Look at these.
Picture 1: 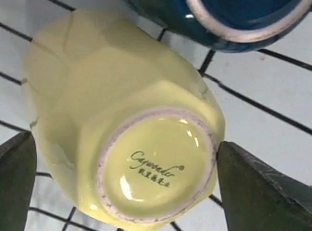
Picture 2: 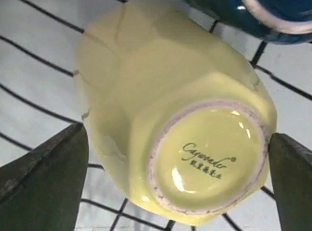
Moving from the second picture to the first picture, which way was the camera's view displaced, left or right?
right
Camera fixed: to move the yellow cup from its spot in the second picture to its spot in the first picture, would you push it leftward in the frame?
yes
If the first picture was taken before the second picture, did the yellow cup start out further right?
no
